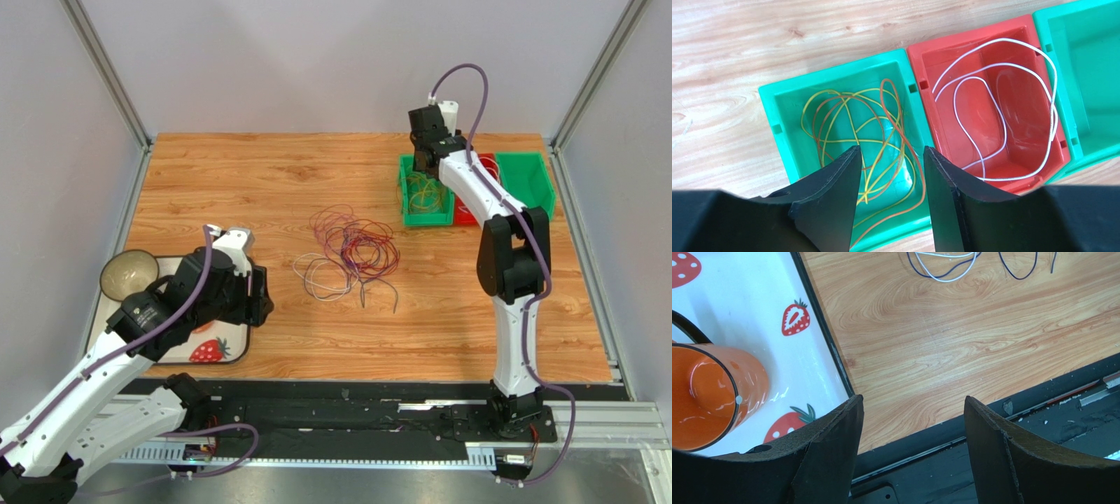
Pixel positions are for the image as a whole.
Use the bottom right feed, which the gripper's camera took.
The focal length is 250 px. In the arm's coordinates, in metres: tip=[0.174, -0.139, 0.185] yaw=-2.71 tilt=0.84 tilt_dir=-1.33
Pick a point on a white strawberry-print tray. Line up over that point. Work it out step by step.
White strawberry-print tray: pixel (749, 292)
Where the gripper would land: (884, 378)
Gap right in the image ≈ -0.152 m
Gap up in the image ≈ 0.096 m
Image right, in the arm's axes = (cos(yaw), sin(yaw)) = (cos(-2.71), sin(-2.71)) = (-0.908, -0.418)
Image up, in the arm's axes = (-sin(yaw), cos(yaw)) = (0.418, -0.908)
Move = gap right · image right + gap up · image up = -0.152 · (-0.908, -0.418) + 0.096 · (0.418, -0.908) = (0.178, -0.024) m
New position = tip + move = (0.174, -0.139) + (0.178, -0.024) = (0.352, -0.163) m
Length of the move = √(0.178² + (-0.024)²) = 0.180 m
Lined up to begin with (within 0.02 m)? 0.180 ≥ 0.02, so no
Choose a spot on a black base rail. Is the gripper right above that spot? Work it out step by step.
Black base rail: pixel (1072, 421)
Where the gripper would land: (884, 378)
Gap right in the image ≈ 0.289 m
Gap up in the image ≈ -0.069 m
Image right, in the arm's axes = (cos(yaw), sin(yaw)) = (cos(-2.71), sin(-2.71)) = (-0.908, -0.418)
Image up, in the arm's axes = (-sin(yaw), cos(yaw)) = (0.418, -0.908)
Move = gap right · image right + gap up · image up = 0.289 · (-0.908, -0.418) + (-0.069) · (0.418, -0.908) = (-0.291, -0.058) m
New position = tip + move = (0.174, -0.139) + (-0.291, -0.058) = (-0.117, -0.197) m
Length of the move = √((-0.291)² + (-0.058)²) = 0.297 m
Lined up (within 0.02 m)? 0.297 ≥ 0.02, so no
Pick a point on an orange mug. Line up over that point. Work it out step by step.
Orange mug: pixel (702, 392)
Where the gripper would land: (884, 378)
Gap right in the image ≈ -0.198 m
Gap up in the image ≈ -0.014 m
Image right, in the arm's axes = (cos(yaw), sin(yaw)) = (cos(-2.71), sin(-2.71)) = (-0.908, -0.418)
Image up, in the arm's axes = (-sin(yaw), cos(yaw)) = (0.418, -0.908)
Move = gap right · image right + gap up · image up = -0.198 · (-0.908, -0.418) + (-0.014) · (0.418, -0.908) = (0.174, 0.095) m
New position = tip + move = (0.174, -0.139) + (0.174, 0.095) = (0.348, -0.044) m
Length of the move = √(0.174² + 0.095²) = 0.198 m
Lined up to begin with (within 0.02 m)? 0.198 ≥ 0.02, so no
